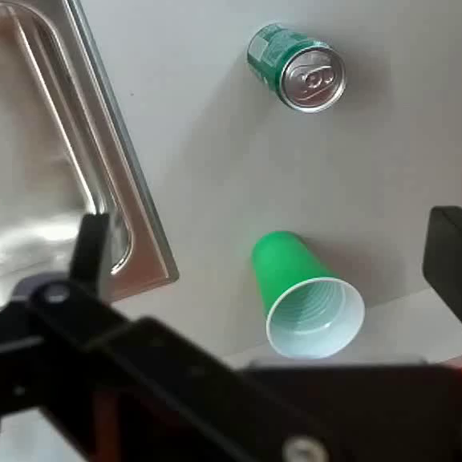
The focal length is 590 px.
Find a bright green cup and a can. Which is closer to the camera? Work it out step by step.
Bright green cup: pixel (315, 310), depth ~ 57.8 cm
Can: pixel (293, 62), depth ~ 45.6 cm
Compare the depths: 45.6 < 57.8
Closer: can
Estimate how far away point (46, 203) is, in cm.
67.9
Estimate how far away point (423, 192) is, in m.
0.633
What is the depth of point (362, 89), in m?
0.578
